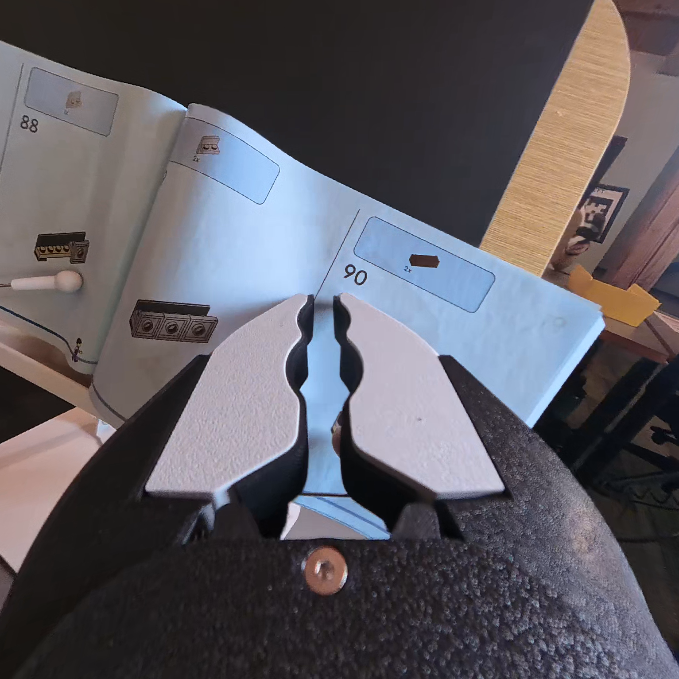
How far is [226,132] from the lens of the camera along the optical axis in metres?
0.124

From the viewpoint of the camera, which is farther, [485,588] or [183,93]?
[183,93]

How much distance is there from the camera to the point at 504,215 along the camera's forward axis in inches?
5.23

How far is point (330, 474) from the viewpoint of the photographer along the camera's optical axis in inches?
5.82

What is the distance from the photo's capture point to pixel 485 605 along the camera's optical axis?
49 mm

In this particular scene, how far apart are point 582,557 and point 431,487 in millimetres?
23

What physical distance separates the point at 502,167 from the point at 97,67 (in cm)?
18.9

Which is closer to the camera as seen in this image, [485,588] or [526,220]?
[485,588]

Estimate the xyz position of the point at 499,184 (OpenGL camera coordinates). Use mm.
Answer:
(58, 57, -130)

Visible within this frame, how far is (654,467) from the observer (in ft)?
6.288

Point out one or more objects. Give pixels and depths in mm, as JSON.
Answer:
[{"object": "open instruction booklet", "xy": [250, 263], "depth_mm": 134}]

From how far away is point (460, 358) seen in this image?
0.140 metres

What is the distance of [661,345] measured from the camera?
1169 mm

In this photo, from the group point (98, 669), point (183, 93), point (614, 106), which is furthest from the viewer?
point (183, 93)

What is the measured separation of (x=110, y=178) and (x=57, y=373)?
9.1cm

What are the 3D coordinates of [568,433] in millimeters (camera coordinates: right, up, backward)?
(1103, -448, -1805)

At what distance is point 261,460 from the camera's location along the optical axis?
69mm

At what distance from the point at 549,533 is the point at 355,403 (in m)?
0.041
